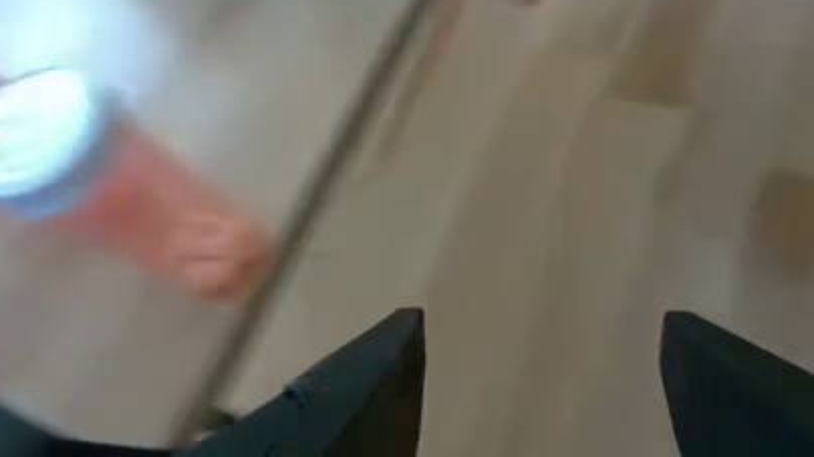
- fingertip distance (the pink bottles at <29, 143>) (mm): 144
